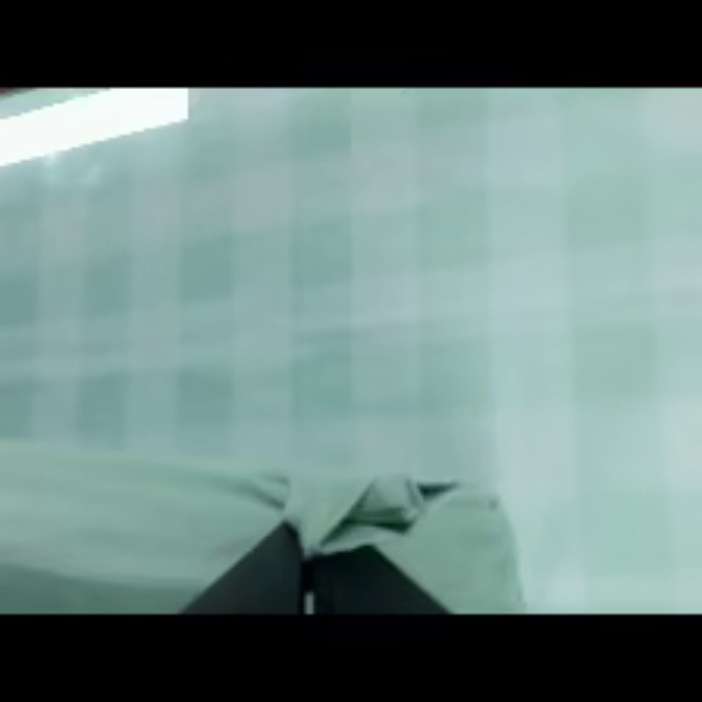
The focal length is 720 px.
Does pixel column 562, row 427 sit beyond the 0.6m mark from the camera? No
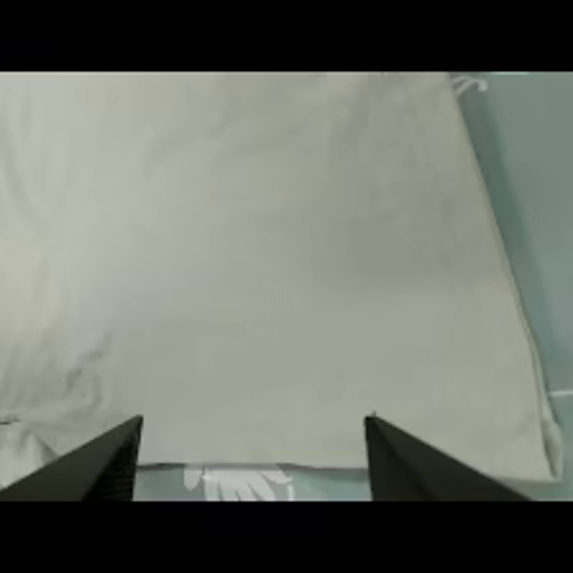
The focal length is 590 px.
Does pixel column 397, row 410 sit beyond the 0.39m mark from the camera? No
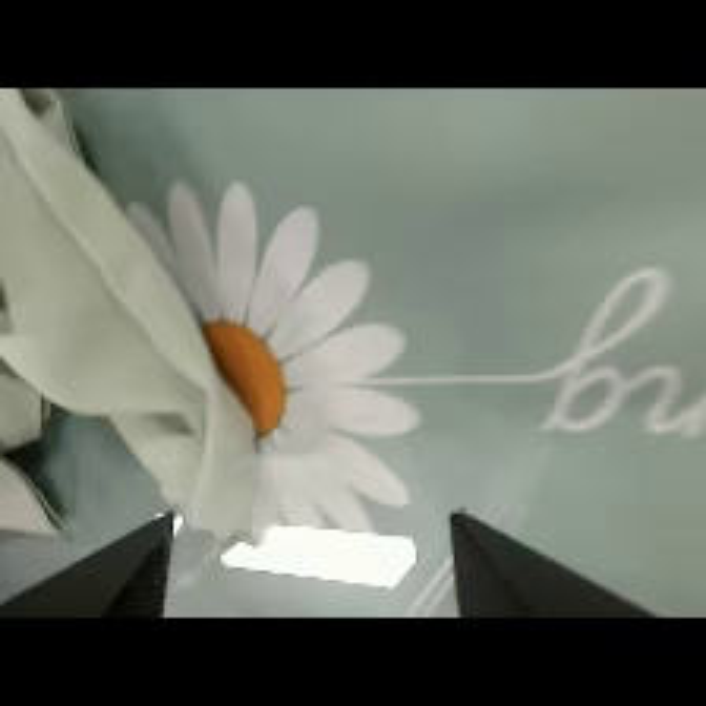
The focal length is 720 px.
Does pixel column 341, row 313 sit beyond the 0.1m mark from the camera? Yes
